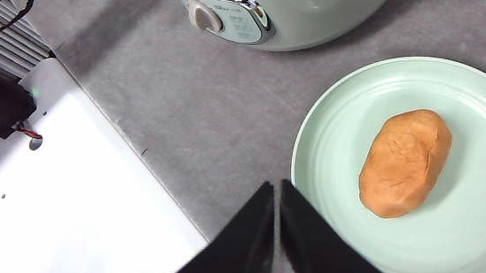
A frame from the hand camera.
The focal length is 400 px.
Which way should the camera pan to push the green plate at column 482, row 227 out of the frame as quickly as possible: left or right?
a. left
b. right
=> a
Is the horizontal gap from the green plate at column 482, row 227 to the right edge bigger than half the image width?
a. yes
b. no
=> b
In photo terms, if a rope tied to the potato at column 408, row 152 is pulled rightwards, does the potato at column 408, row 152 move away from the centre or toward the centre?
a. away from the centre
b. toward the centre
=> a
